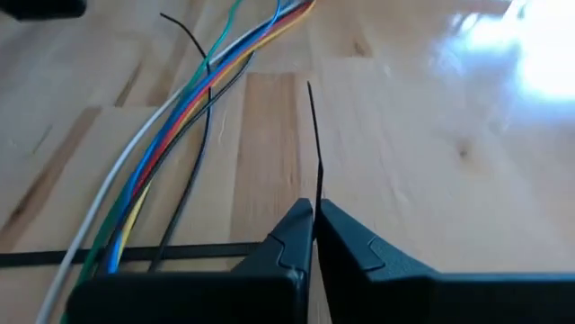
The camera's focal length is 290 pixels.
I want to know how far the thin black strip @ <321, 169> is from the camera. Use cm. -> 13.1
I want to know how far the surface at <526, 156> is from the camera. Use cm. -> 14.4
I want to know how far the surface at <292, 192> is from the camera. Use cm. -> 12.6
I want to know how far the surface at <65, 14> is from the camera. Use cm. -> 12.1
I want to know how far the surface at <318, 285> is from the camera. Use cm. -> 10.1
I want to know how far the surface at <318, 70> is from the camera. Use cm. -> 18.8
